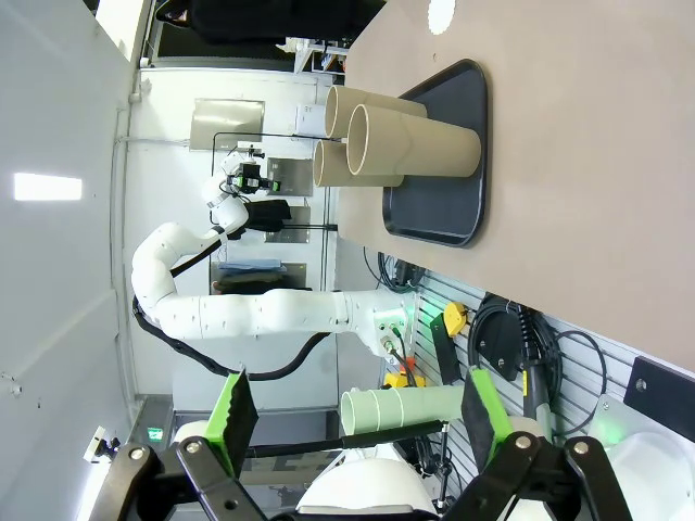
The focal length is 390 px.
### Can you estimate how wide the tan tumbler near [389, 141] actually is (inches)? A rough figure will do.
~3 inches

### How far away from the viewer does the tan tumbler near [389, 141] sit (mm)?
~431 millimeters

